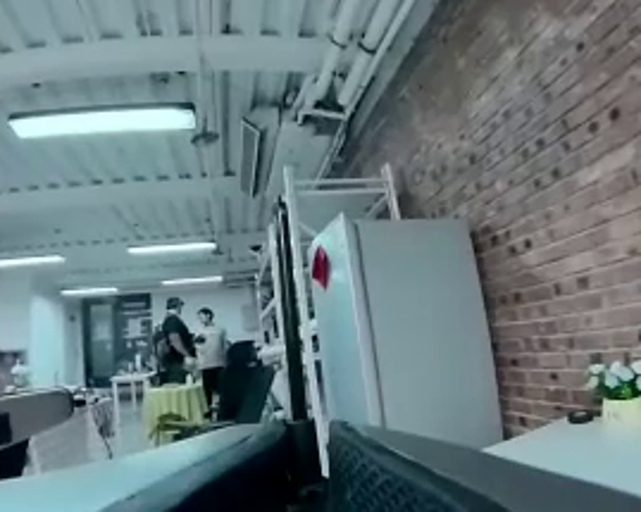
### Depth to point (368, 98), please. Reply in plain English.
Roughly 232 cm from the viewpoint.

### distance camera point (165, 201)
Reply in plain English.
That's 373 cm.

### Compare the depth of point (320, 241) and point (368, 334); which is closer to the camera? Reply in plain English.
It's point (368, 334).

